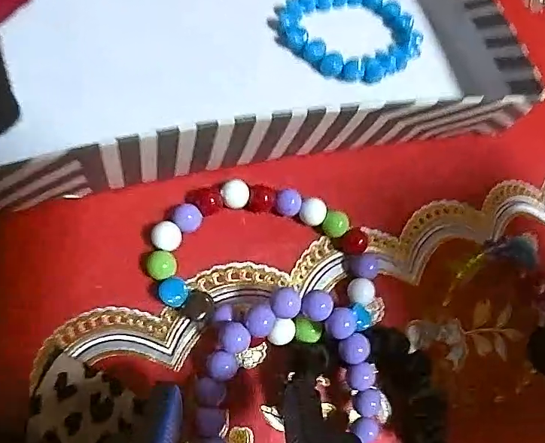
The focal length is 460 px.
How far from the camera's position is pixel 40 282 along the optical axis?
136 mm

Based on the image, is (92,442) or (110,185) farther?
(110,185)

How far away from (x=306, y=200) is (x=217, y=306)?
0.156ft

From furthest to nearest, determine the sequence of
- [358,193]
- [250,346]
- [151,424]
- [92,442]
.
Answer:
[358,193]
[250,346]
[92,442]
[151,424]

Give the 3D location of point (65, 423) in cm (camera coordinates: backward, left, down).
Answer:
(-12.0, 6.2, 6.0)

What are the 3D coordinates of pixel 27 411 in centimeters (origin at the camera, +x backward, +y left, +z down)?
(-12.2, 7.7, 5.8)

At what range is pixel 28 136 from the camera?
150mm

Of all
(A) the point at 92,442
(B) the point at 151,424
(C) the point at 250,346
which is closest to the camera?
(B) the point at 151,424

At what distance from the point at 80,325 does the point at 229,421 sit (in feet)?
0.187

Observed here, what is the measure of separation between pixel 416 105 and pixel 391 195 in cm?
4.0

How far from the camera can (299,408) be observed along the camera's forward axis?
104mm

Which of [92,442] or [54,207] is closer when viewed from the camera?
[92,442]

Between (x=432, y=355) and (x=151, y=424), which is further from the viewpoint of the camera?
(x=432, y=355)

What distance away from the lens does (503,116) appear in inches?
6.99

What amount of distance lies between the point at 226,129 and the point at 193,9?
0.288 feet

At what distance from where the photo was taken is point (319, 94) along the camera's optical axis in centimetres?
18.3

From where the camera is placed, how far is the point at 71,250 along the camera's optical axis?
0.466ft

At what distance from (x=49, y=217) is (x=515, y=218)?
19.1 cm

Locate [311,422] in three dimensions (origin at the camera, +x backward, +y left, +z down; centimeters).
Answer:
(-9.9, -0.9, 4.6)

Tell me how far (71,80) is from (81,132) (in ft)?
0.083

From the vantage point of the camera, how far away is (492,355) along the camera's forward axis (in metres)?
0.165

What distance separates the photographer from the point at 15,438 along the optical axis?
109 mm

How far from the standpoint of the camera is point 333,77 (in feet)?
0.616
